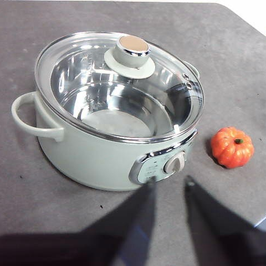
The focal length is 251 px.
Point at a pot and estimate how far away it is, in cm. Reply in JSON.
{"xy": [84, 155], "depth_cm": 31.7}
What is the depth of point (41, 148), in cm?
40.9
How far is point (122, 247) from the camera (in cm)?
10.6
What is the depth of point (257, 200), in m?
0.472
